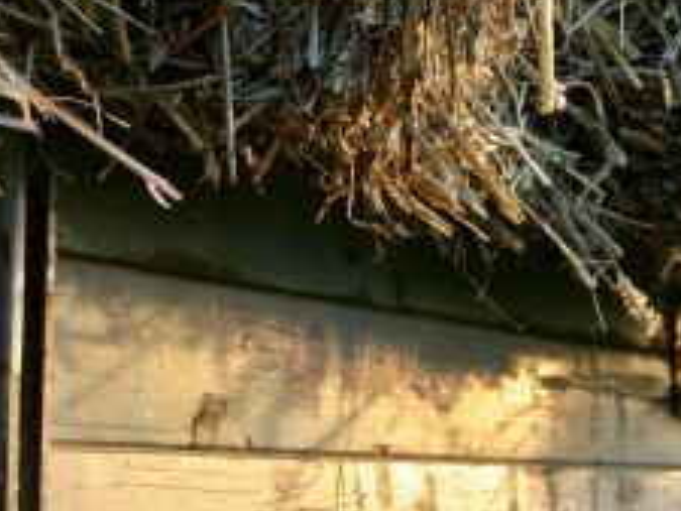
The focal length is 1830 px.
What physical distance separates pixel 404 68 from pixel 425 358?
69 centimetres

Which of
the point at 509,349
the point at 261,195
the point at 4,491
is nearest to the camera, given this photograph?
the point at 4,491

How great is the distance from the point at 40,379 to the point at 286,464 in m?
0.45

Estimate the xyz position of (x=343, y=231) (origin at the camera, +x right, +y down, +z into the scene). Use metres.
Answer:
(0.00, -0.03, 2.31)

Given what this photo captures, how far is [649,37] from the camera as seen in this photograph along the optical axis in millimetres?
2488

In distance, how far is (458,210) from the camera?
2009 mm

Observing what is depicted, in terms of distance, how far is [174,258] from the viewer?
6.67 feet

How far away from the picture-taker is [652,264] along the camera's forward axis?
2683 mm

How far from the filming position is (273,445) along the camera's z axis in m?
2.15

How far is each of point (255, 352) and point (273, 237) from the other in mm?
149

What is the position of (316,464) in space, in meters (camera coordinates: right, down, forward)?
(-0.03, 0.25, 2.22)

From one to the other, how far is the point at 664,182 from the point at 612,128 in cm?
11

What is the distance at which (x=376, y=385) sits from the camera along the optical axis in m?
2.35

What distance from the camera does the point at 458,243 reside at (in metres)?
2.40

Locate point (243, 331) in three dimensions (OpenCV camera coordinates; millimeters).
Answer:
(-111, 88, 2129)

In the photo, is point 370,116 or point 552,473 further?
point 552,473

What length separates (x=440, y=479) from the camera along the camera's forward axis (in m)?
2.46

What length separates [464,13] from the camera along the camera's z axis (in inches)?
74.1

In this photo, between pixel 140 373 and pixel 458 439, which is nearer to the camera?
pixel 140 373

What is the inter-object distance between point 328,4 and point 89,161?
0.30 metres

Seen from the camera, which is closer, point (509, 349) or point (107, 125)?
point (107, 125)

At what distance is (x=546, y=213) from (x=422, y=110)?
43 cm

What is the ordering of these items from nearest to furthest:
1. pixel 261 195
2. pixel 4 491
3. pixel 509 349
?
1. pixel 4 491
2. pixel 261 195
3. pixel 509 349
